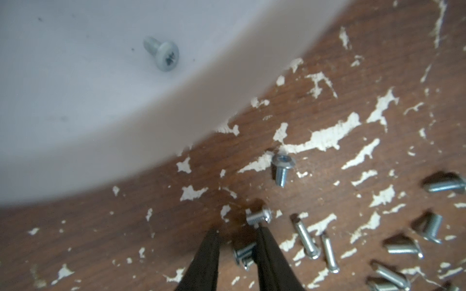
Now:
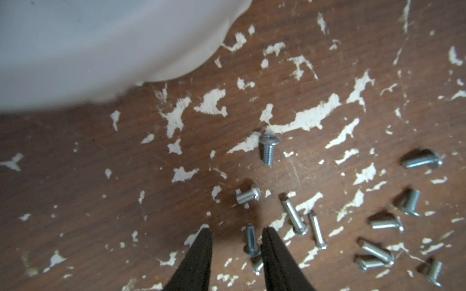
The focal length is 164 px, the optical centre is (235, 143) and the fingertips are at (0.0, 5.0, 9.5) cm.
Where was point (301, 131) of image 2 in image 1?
[316, 151]
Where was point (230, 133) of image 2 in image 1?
[241, 152]
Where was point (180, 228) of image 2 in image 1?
[188, 245]
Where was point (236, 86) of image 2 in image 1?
[250, 104]
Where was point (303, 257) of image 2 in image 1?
[313, 278]
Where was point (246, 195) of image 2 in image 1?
[256, 216]
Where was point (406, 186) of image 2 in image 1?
[427, 209]
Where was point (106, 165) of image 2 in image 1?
[114, 182]
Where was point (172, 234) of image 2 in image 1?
[179, 252]
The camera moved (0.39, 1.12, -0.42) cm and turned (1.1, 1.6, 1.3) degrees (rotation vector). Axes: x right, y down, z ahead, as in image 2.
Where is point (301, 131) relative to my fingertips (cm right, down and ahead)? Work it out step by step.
Match in image 1: (316, 151)
Lens distortion: small
Corrected for the turn = (316, 151) rotated by (-1.1, -1.6, -1.3) degrees = (311, 152)
Disparity in y = 152 - 131 = 21 px
Pixels from centre = 152 - 143 = 9 px
Depth = (focal length * move down - pixels from centre * move ahead) / disparity = (164 * 1.12 - 9 * (-0.42)) / 21 = (183.68 - (-3.78)) / 21 = 187.46 / 21 = 8.9 cm
Right of the camera = (x - centre x) * depth / focal length = (301 - 235) * 8.9 / 164 = 3.6 cm
Down from the camera = (y - centre y) * depth / focal length = (131 - 143) * 8.9 / 164 = -0.7 cm
Offset = (right, down, depth) - fingertips = (3.6, -0.7, 8.9) - (0.0, 5.0, 9.5) = (3.6, -5.7, -0.6) cm
Would the fingertips close on that exact spot? no
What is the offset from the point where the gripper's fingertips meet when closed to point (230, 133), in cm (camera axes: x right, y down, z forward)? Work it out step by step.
Match in image 1: (241, 152)
Lens distortion: small
Corrected for the turn = (241, 152) rotated by (-1.1, -1.6, -1.3) degrees = (237, 155)
Disparity in y = 155 - 133 = 22 px
Pixels from centre = 155 - 143 = 12 px
Depth = (focal length * move down - pixels from centre * move ahead) / disparity = (164 * 1.12 - 12 * (-0.42)) / 22 = (183.68 - (-5.04)) / 22 = 188.72 / 22 = 8.6 cm
Right of the camera = (x - centre x) * depth / focal length = (230 - 235) * 8.6 / 164 = -0.3 cm
Down from the camera = (y - centre y) * depth / focal length = (133 - 143) * 8.6 / 164 = -0.5 cm
Offset = (right, down, depth) - fingertips = (-0.3, -0.5, 8.6) - (0.0, 5.0, 9.5) = (-0.3, -5.5, -0.9) cm
Would the fingertips close on that exact spot? no
